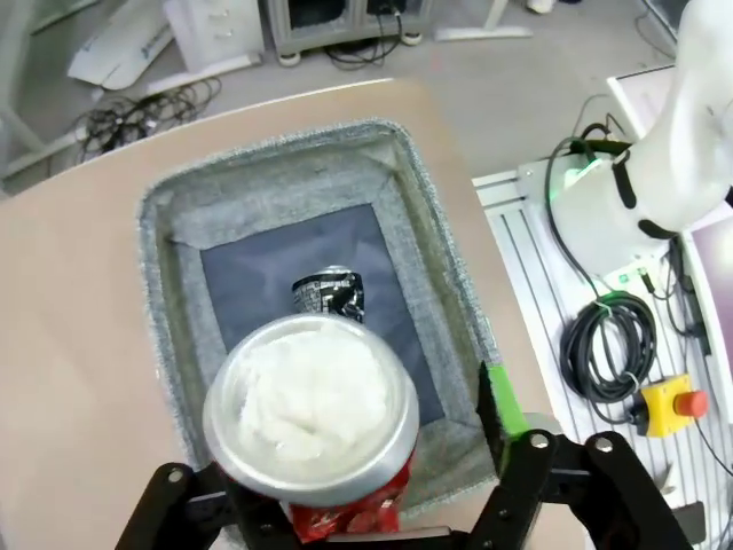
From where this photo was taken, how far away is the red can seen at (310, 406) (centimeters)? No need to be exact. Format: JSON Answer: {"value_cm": 9}
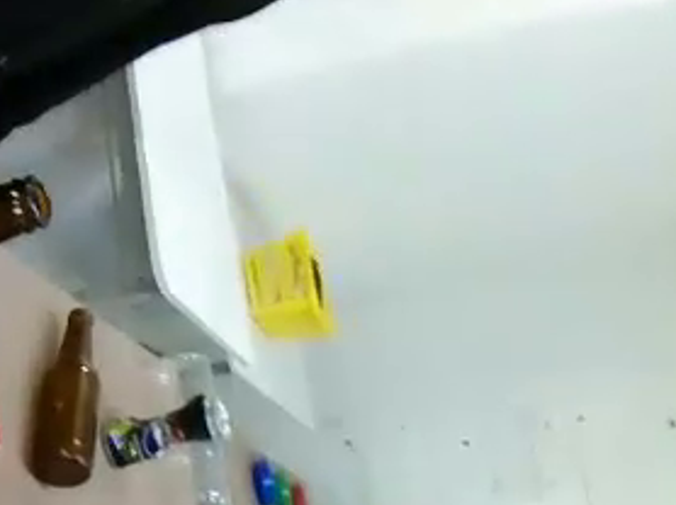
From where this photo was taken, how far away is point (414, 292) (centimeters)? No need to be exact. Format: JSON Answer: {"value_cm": 383}
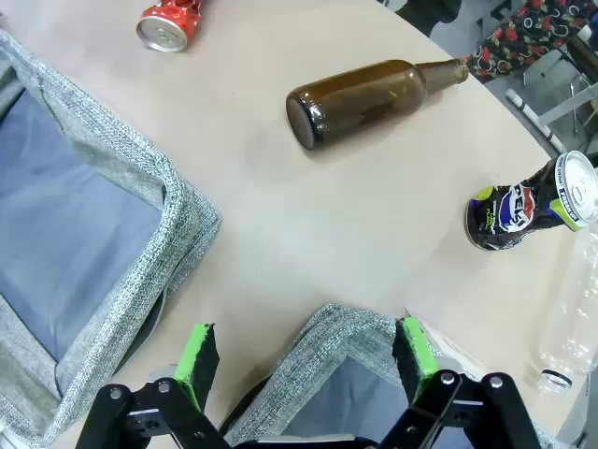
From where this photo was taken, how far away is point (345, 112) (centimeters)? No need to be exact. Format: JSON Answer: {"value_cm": 25}
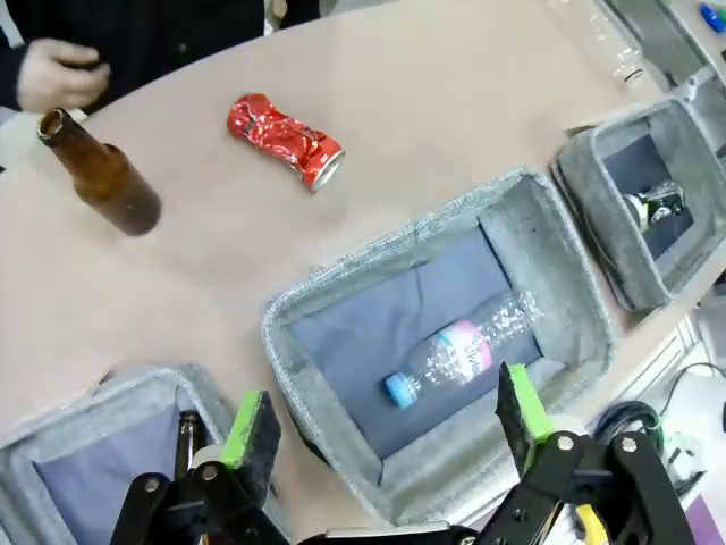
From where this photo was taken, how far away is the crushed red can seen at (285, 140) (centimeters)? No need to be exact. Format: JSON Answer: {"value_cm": 39}
